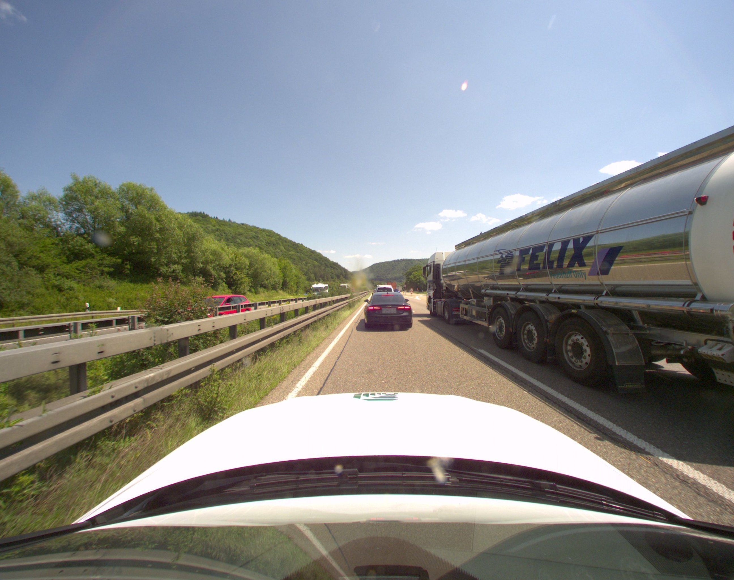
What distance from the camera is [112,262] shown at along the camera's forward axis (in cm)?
2679

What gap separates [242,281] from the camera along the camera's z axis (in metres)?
48.5

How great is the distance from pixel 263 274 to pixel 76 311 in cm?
3699

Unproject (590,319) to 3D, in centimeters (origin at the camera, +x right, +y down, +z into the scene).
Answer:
(324, 45, 407)

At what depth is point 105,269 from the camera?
25.8m

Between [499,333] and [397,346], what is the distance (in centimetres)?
263

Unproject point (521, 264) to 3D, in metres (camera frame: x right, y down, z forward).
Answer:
(3.34, -0.54, 6.15)

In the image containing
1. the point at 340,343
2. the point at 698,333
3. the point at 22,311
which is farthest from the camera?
the point at 22,311

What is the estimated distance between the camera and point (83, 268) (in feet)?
79.9

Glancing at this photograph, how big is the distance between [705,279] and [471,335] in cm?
625

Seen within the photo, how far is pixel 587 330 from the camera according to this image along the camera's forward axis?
4137 mm

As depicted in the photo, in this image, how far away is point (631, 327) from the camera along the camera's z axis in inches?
146

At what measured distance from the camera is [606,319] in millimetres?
3850

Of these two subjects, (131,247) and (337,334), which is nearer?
(337,334)

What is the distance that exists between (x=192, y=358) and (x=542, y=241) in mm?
6268

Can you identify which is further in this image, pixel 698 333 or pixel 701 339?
pixel 698 333

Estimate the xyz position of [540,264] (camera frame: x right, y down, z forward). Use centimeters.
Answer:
(336, -47, 548)

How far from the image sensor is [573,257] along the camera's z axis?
180 inches

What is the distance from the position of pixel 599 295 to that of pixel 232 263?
5424 cm

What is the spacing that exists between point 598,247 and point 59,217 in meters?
37.2

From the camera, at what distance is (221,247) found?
48363 mm

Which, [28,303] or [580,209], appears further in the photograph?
[28,303]

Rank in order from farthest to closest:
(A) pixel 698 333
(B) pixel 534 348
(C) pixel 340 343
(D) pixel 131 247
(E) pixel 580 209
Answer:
(D) pixel 131 247, (C) pixel 340 343, (B) pixel 534 348, (E) pixel 580 209, (A) pixel 698 333
